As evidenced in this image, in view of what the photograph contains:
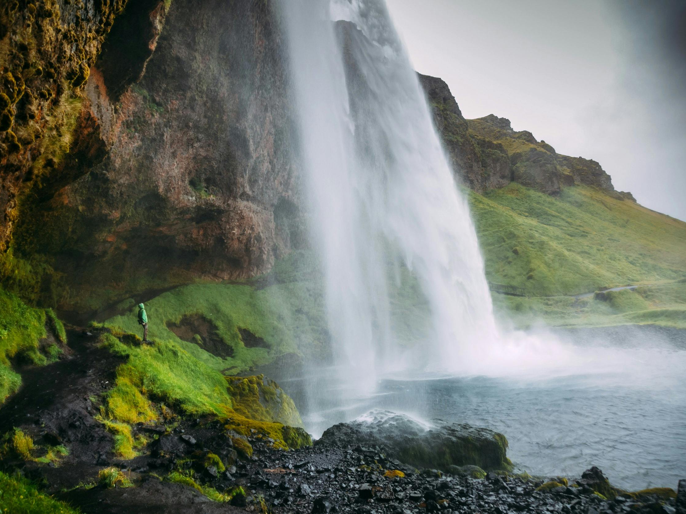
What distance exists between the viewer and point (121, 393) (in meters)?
11.1

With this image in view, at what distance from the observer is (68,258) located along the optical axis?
73.1 ft

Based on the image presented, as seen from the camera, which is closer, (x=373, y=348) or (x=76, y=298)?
(x=76, y=298)

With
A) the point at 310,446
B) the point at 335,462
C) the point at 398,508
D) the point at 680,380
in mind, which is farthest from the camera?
the point at 680,380

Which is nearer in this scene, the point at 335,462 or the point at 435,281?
the point at 335,462

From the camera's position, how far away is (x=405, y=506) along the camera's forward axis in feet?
26.5

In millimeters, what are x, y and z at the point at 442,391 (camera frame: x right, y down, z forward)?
(6240, 8509, 24198)

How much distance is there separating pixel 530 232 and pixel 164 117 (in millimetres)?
74129

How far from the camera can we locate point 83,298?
25.1m

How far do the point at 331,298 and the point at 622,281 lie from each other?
56.1 m

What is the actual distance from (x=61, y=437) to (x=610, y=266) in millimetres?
88528

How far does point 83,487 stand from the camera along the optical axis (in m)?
6.54

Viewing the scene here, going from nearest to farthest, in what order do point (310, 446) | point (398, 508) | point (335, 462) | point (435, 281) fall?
1. point (398, 508)
2. point (335, 462)
3. point (310, 446)
4. point (435, 281)

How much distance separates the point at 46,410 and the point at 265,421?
25.4ft

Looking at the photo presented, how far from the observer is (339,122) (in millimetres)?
42658

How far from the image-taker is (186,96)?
83.6 ft

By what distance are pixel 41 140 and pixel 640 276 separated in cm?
9075

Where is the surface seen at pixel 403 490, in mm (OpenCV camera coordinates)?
(1405, 5487, 8969)

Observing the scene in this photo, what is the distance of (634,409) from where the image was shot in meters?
18.5

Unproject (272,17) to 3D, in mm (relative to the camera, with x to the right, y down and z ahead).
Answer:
(-6086, -20611, 32631)

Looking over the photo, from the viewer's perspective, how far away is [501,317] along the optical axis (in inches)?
2171

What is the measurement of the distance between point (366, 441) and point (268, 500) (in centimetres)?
580

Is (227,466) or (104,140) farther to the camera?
(104,140)
